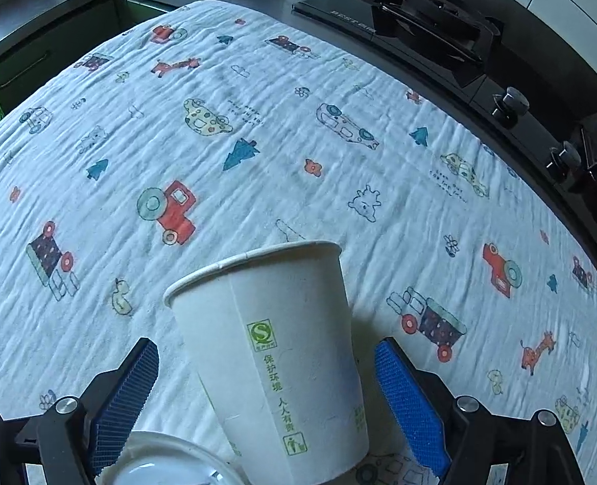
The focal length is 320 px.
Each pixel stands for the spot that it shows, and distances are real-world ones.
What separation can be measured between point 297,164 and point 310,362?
141 millimetres

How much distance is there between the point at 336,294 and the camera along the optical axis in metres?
0.111

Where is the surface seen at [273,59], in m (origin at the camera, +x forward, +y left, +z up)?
(0.258, 0.019, 0.171)

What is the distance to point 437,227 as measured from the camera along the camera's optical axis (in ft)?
0.663

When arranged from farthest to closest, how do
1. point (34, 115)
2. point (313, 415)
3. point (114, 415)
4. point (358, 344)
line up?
point (34, 115), point (358, 344), point (313, 415), point (114, 415)

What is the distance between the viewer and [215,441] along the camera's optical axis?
12.6 centimetres

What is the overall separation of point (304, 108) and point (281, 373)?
0.660ft

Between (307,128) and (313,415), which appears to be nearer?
(313,415)

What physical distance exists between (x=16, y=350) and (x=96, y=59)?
0.933ft

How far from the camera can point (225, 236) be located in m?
0.173

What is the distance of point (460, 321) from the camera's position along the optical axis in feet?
0.573

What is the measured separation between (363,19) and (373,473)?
0.497 m

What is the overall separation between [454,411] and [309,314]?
55mm

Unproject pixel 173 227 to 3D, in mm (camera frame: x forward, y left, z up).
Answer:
(170, 71, 9)

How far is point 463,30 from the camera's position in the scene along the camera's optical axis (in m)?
0.363

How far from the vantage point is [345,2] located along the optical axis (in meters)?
0.382

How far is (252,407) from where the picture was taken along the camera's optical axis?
0.300 ft

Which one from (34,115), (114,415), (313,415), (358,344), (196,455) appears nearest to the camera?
(114,415)

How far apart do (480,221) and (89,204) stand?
0.277 metres

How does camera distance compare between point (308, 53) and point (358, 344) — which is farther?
point (308, 53)

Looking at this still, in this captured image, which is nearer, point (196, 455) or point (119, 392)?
point (119, 392)

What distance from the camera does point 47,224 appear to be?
15.6 cm

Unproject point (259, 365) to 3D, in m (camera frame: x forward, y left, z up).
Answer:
(0.092, 0.012, -0.038)
